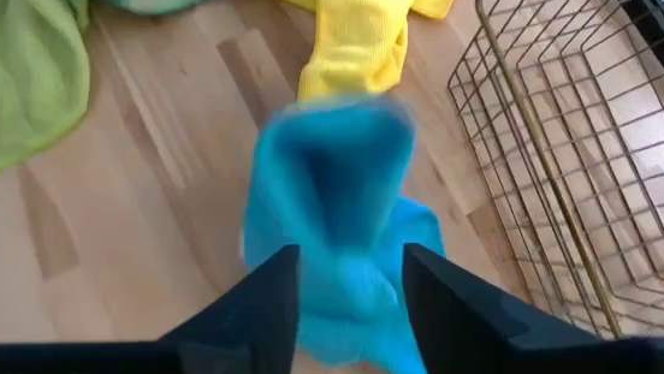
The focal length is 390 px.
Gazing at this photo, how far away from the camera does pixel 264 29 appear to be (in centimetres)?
37.5

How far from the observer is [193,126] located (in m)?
0.347

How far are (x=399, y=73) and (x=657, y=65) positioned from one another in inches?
11.22

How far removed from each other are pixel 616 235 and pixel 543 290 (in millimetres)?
96

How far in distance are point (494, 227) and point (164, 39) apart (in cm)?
35.4

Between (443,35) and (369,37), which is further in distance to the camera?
(443,35)

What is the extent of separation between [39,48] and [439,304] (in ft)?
1.283

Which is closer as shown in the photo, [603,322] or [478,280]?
[478,280]

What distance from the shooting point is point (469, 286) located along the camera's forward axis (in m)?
0.078

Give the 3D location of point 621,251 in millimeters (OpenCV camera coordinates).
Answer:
(275, 62, 377)

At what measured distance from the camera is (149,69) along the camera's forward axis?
0.352 m

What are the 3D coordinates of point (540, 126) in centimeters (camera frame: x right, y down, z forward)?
(20.6, -5.9, 39.3)

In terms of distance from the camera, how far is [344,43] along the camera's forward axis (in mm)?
357

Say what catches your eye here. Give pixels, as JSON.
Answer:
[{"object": "light blue towel", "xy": [336, 211]}]

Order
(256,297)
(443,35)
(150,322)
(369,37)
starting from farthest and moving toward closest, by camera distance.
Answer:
(443,35)
(369,37)
(150,322)
(256,297)

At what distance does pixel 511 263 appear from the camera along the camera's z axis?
0.360 m

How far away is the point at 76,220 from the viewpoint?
0.318 metres

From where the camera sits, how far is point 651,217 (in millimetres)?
388
